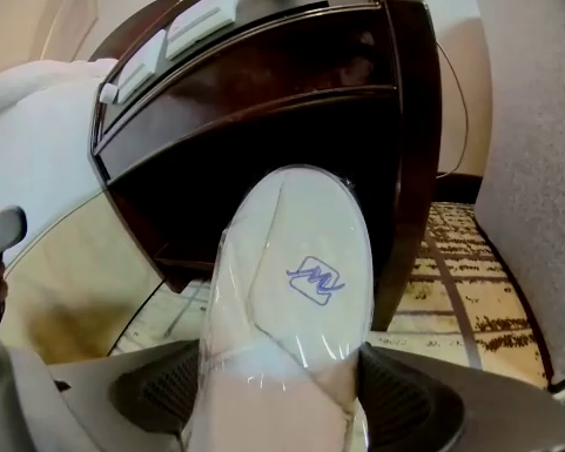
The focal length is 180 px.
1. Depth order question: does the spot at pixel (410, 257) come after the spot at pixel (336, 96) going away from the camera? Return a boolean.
true
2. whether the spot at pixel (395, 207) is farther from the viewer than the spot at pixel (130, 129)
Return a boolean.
false
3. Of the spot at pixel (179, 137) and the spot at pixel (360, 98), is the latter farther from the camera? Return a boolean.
false
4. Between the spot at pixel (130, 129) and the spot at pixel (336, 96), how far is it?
approximately 10 in
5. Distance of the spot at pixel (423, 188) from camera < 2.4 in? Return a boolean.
false
